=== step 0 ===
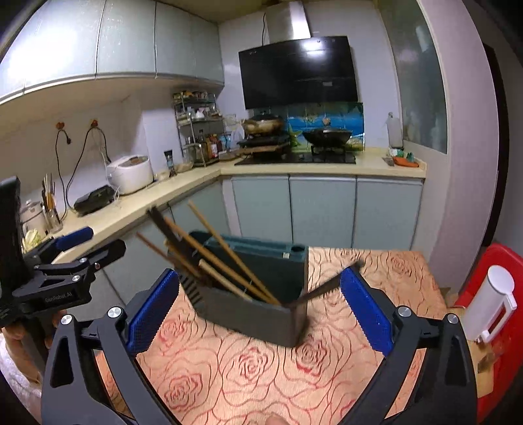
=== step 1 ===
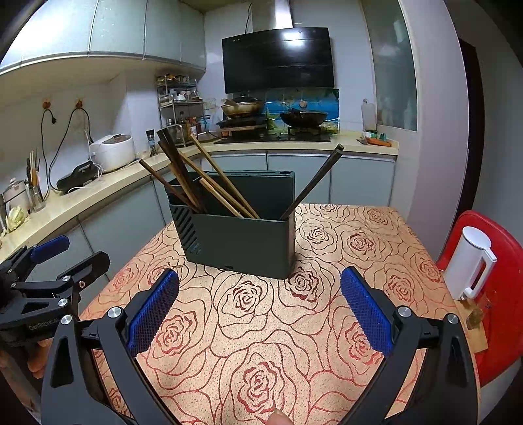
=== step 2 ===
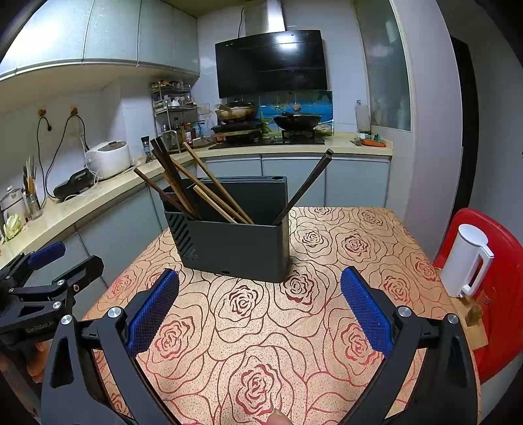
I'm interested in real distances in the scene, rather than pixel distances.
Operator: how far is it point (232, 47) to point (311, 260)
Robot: 164.1 centimeters
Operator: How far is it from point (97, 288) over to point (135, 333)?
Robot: 80.2 centimeters
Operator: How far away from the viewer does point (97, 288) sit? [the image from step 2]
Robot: 55.3 centimeters
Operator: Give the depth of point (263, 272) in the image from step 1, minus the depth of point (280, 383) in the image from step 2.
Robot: 15.9 centimeters
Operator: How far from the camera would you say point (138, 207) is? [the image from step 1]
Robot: 78.3 centimeters
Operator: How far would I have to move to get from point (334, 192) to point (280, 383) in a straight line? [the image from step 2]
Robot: 106.2 centimeters
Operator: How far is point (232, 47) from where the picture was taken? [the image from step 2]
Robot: 116.7 centimeters
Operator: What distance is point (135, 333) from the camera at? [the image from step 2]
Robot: 5.7 centimeters
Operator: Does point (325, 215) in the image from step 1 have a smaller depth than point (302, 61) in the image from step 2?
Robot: yep
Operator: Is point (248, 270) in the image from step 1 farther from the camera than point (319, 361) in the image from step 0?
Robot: yep
